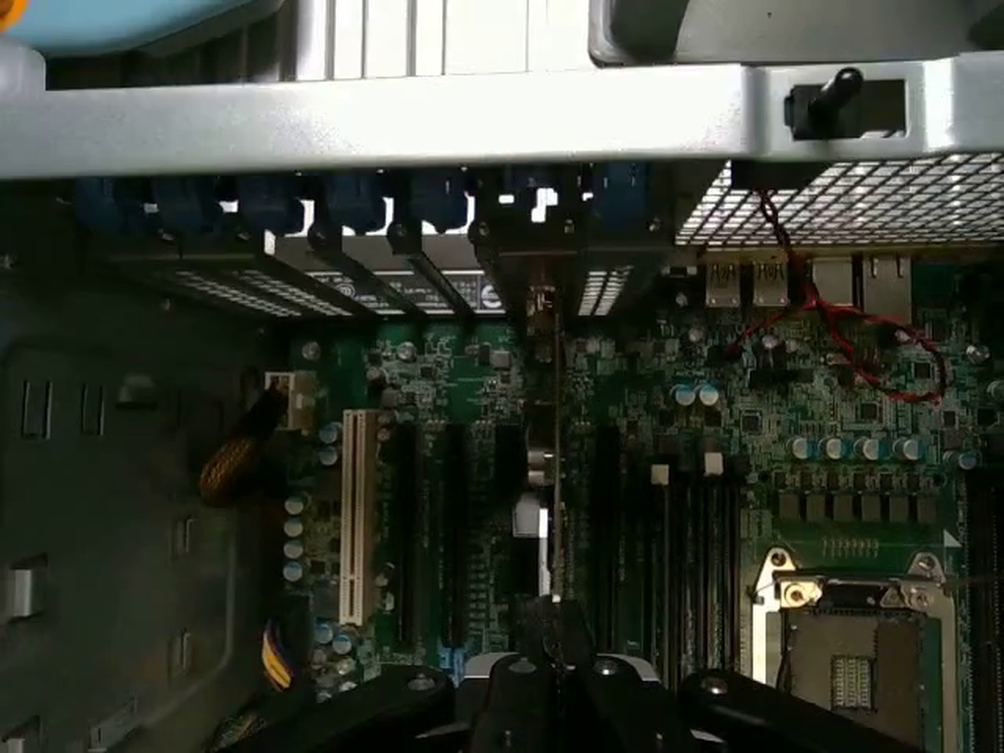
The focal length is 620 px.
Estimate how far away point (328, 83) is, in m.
0.110
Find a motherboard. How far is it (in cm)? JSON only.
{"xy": [755, 455], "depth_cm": 24.7}
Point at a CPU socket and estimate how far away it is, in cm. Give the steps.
Location: (854, 658)
Opposite edges: (752, 645), (956, 652)
Apparent size = √((956 − 752)² + (652 − 645)²) = 204 px
True size ≈ 7.7 cm
Distance from the camera = focal length × true size ÷ apparent size = 620 × 7.7 ÷ 204 = 23.4 cm
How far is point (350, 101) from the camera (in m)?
0.110
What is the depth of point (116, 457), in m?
0.173
